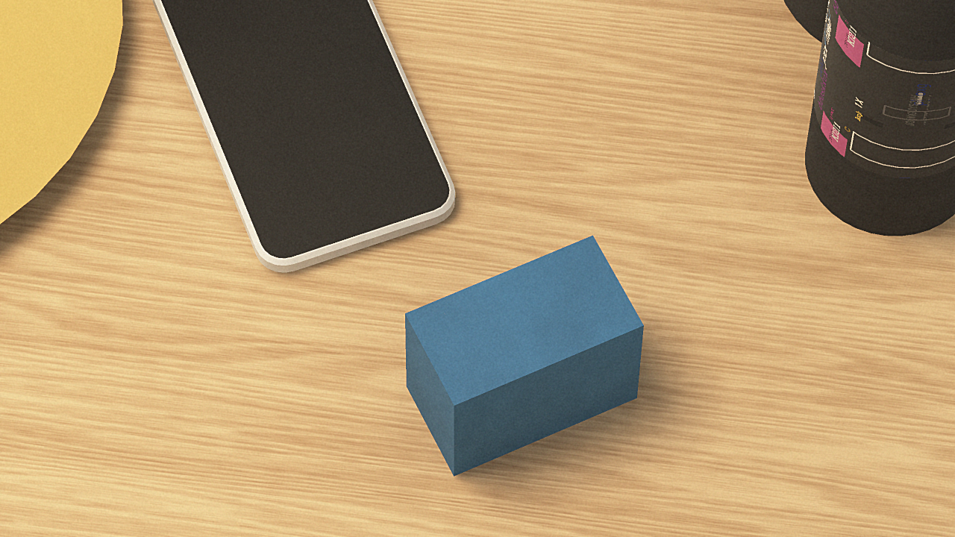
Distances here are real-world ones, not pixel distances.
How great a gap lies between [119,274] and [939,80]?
0.291 metres

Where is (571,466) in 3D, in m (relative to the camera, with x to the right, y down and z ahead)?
(0.031, 0.066, 1.335)

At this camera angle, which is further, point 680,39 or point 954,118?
point 680,39

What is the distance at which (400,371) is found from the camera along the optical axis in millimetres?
1352

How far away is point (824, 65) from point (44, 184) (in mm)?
271

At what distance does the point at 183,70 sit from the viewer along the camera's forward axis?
55.17 inches

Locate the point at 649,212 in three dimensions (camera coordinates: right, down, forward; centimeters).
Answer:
(6.0, -2.0, 138.3)

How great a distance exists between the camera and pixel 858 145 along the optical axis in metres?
1.335

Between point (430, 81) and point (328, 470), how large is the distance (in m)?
0.156

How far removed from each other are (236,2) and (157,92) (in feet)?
0.142

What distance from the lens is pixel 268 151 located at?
1384mm

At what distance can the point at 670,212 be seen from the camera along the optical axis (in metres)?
1.383

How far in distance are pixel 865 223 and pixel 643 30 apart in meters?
0.111

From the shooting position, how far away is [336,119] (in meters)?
1.390

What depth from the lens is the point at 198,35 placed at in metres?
1.407

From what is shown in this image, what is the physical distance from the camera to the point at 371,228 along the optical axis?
4.493 feet

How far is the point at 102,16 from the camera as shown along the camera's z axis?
4.601 feet

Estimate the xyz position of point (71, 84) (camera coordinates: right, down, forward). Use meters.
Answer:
(-0.142, -0.064, 1.390)

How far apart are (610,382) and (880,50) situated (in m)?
0.146
